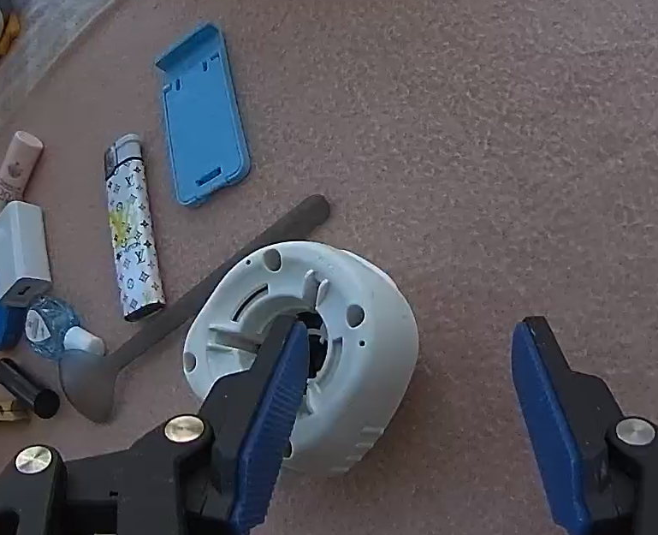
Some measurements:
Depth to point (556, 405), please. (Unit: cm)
about 8.2 centimetres
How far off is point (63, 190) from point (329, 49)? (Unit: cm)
about 17.0 centimetres
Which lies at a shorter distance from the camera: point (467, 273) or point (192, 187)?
point (467, 273)
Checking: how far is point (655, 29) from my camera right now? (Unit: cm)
about 13.2 centimetres
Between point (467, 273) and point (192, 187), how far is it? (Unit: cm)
about 11.5 centimetres
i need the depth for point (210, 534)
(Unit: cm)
about 7.2 centimetres
